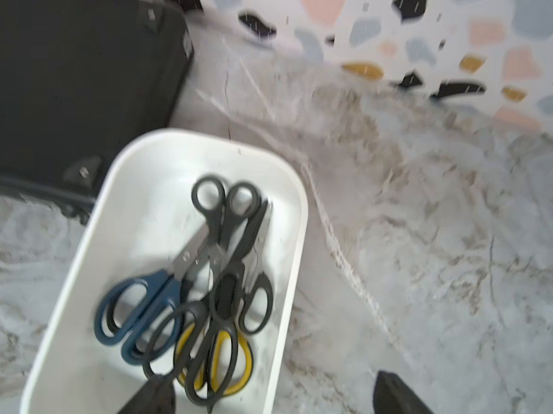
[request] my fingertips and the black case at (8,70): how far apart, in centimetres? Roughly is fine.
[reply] 35 cm.
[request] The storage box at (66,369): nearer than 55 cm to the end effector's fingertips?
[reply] Yes.
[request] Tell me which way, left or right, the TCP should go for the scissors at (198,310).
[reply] Left.
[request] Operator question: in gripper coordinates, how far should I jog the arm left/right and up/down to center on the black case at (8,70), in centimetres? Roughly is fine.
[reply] Left by 24 cm and up by 7 cm.
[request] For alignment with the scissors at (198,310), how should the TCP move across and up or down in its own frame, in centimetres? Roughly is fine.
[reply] Left by 7 cm and down by 10 cm.
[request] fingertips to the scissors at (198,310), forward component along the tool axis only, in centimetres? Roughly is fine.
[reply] 14 cm.
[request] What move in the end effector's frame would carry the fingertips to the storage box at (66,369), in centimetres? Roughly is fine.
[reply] Left by 16 cm, down by 12 cm and forward by 10 cm.
